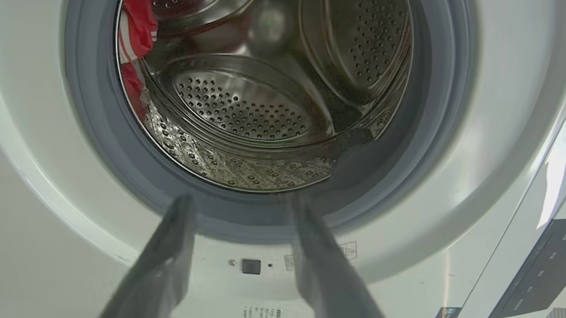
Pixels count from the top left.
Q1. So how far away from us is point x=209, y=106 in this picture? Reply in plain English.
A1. About 0.74 meters.

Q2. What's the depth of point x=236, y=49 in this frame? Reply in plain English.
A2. It's about 0.67 meters away.

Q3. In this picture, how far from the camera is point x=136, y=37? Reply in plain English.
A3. 0.40 meters or so.

